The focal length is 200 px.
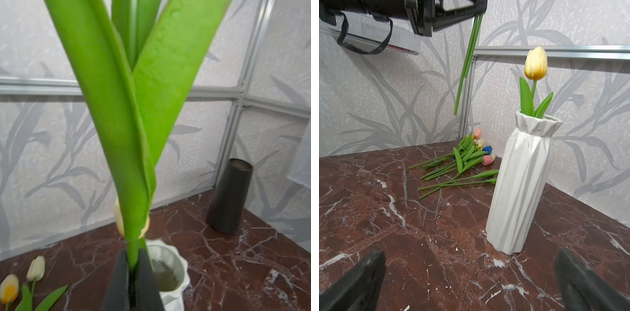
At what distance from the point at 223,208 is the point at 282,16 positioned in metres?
0.610

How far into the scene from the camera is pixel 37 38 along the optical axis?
36.6cm

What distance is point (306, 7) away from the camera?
62.8cm

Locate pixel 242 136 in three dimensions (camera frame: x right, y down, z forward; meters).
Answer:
(0.345, -0.075, 0.838)

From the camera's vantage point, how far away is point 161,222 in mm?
661

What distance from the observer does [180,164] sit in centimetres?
77.9

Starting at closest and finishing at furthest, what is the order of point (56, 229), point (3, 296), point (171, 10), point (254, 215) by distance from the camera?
point (171, 10) → point (3, 296) → point (56, 229) → point (254, 215)

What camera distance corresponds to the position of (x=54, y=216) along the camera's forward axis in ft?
1.763

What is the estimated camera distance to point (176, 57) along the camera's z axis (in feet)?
0.210

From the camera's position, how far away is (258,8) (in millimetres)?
695

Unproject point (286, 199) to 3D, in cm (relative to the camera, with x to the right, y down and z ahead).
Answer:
(44.8, 14.3, 75.2)

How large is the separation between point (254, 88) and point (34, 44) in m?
0.735

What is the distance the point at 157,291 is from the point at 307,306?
0.622m

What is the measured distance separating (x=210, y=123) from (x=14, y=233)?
2.356 feet

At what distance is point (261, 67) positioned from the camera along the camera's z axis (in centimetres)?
74.8

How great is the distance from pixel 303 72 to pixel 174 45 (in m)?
0.774

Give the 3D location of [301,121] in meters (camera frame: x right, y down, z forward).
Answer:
(0.458, -0.105, 0.682)

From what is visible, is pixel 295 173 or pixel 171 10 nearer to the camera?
pixel 171 10

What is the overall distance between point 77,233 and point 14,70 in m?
0.432

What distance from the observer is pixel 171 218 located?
68.4 centimetres

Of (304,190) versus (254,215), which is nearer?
(304,190)

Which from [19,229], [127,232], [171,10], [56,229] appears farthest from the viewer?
[56,229]

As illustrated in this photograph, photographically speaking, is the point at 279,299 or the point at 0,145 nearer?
the point at 0,145
